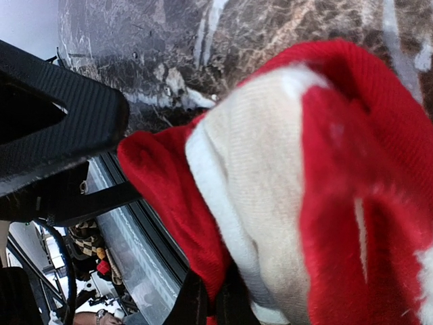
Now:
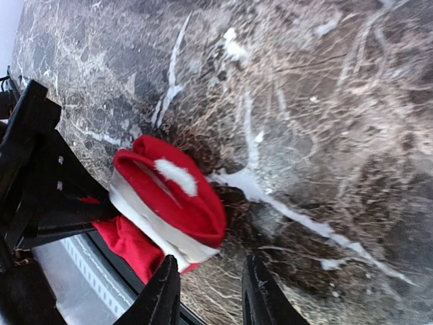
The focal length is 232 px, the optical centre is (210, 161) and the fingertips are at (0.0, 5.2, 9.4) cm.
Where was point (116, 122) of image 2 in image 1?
[148, 73]
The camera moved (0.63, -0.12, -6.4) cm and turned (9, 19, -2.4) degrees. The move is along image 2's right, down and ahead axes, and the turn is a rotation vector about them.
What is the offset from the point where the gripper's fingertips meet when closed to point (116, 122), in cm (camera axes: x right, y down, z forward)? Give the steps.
In image 1: (148, 73)
Lens distortion: too large to triangulate
Depth by eye: about 16.4 cm
Right of the camera: about -7.1 cm
Down from the camera: about -2.9 cm
From the fingertips = (right, down, depth) - fingertips = (-7.1, -2.9, 16.4) - (0.0, 5.2, 9.4) = (-7.1, -8.1, 7.0) cm
Would closing now pinch that exact spot? no
